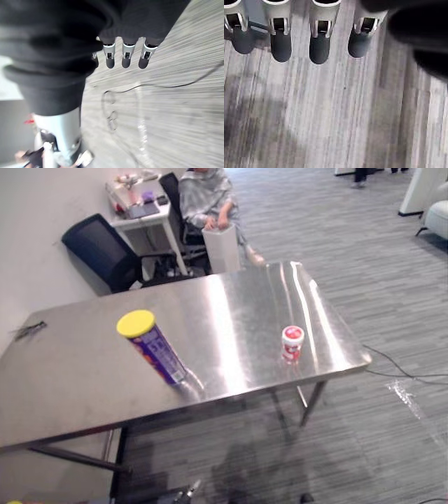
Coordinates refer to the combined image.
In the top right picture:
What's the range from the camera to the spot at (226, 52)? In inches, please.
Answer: Approx. 22.9 inches
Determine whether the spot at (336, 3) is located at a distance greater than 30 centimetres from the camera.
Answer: No
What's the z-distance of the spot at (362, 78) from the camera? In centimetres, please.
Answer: Approx. 72.5 centimetres
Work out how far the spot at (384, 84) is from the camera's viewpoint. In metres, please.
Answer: Approx. 0.753 metres
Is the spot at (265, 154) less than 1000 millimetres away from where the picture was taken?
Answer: Yes
